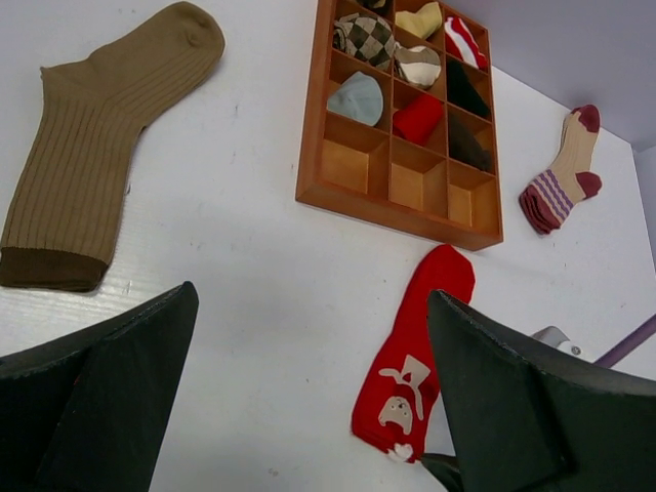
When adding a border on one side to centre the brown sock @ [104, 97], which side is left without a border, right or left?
right
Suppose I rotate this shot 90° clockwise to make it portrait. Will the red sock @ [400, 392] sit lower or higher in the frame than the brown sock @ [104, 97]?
lower
